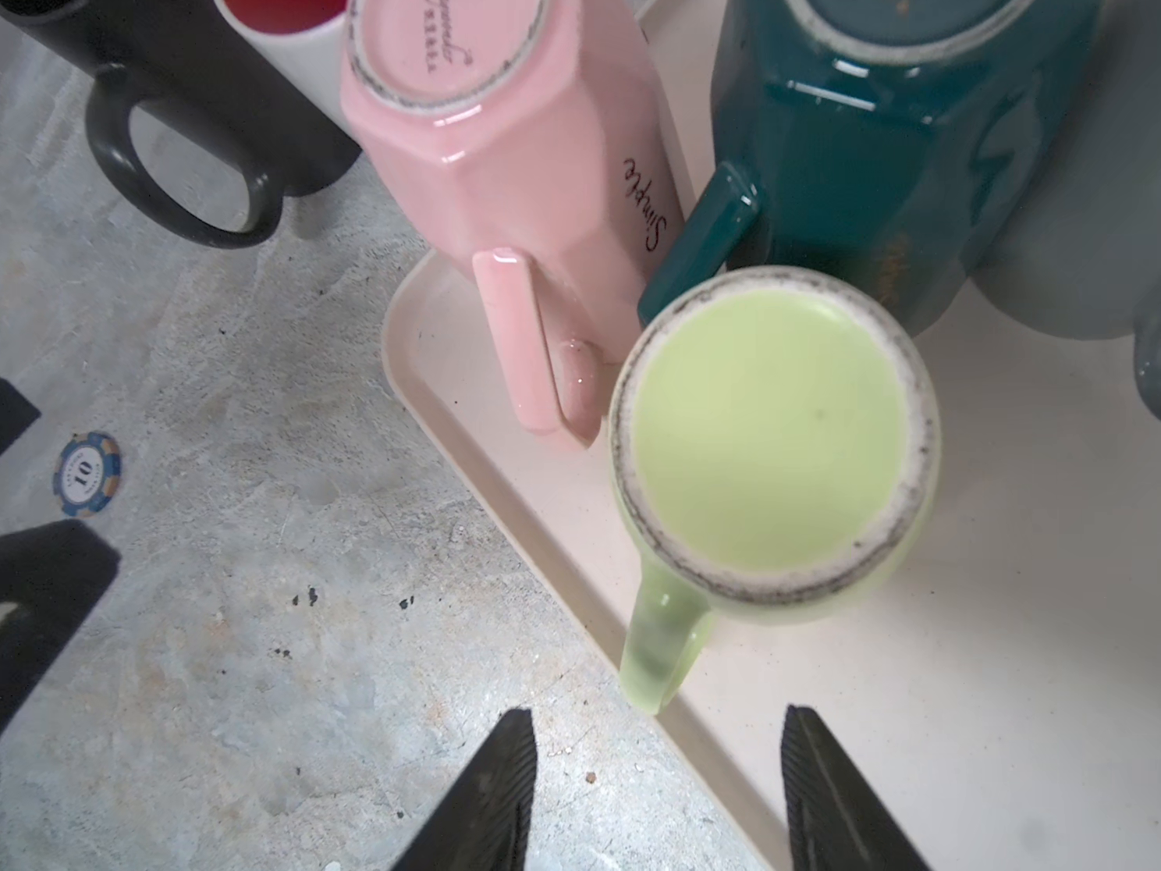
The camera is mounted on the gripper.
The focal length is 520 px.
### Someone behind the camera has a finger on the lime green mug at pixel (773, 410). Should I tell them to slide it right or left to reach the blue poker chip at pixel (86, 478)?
left

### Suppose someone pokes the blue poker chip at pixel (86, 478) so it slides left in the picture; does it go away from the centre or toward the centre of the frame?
away from the centre

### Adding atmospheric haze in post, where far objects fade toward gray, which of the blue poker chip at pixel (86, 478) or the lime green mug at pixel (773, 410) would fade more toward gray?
the blue poker chip

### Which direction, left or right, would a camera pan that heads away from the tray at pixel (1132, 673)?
left

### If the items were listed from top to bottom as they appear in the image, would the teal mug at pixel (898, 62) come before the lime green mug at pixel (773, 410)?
yes

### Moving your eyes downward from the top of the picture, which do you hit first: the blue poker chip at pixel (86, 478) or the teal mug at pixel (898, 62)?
the teal mug

